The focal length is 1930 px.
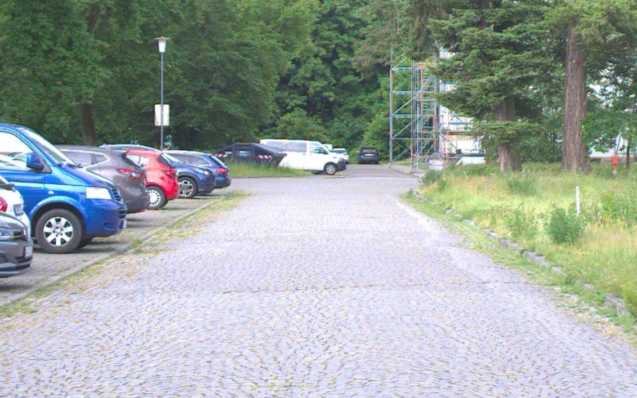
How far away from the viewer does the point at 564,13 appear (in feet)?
218

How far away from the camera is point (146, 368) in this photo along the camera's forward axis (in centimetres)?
1320

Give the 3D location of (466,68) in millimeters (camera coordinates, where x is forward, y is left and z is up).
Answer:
(70171, -5372, 4707)

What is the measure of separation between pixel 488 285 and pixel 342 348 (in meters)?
7.49

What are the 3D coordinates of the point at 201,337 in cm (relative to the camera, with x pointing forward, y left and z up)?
(1524, 92, -108)

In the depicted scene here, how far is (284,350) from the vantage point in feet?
46.9

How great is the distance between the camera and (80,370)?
13.1 metres

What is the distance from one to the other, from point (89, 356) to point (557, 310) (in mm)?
5855

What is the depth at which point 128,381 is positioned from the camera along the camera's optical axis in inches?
489

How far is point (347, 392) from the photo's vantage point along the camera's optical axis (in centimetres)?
1178

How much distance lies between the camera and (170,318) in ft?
56.0

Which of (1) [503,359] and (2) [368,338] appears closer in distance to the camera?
(1) [503,359]

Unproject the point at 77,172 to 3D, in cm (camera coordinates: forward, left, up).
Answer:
(2881, 357, 39)

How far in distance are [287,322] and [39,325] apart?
224 centimetres

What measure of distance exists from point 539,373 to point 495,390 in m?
1.05

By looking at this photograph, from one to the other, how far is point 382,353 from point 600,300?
6309 mm

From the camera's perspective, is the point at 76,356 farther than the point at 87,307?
No

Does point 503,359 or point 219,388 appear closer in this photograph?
point 219,388

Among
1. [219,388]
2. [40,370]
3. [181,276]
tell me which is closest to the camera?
[219,388]

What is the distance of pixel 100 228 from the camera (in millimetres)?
28978

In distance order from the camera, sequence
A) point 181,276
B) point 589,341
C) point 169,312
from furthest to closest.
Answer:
point 181,276 > point 169,312 > point 589,341

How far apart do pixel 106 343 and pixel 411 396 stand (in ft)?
13.3

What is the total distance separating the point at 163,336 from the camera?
1540 cm
